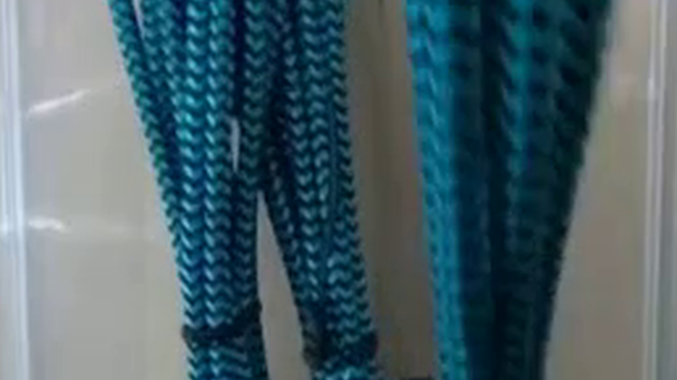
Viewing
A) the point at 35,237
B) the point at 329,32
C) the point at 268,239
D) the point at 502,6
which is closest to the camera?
the point at 502,6

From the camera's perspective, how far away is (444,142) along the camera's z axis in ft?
0.24

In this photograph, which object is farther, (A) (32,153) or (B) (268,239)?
(A) (32,153)

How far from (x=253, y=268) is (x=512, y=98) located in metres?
0.07

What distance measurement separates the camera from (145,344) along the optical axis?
16.3cm

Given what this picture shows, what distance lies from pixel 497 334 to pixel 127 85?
0.352 ft

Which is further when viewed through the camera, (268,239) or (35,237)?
(35,237)

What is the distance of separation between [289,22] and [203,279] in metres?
0.04

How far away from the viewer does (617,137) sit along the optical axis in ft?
0.44

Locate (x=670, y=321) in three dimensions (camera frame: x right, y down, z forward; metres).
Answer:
(0.054, 0.021, 0.131)

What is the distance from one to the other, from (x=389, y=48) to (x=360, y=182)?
0.076 ft

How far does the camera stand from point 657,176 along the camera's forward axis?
0.435 feet

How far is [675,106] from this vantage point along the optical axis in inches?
5.20

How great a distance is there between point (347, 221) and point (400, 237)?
0.054 feet

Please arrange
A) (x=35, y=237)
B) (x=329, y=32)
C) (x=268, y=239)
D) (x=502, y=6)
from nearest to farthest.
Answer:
(x=502, y=6), (x=329, y=32), (x=268, y=239), (x=35, y=237)

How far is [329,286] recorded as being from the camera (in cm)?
13.1

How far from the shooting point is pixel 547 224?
7.5 cm

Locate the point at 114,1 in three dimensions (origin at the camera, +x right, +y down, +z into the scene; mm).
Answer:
(-36, -30, 145)

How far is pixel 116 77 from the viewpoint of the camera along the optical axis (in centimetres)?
16.6

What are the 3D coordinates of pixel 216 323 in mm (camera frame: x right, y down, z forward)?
(-18, 21, 131)

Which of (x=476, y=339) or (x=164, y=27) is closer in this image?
(x=476, y=339)

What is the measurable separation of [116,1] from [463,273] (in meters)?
0.09

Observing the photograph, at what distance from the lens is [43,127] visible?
171mm
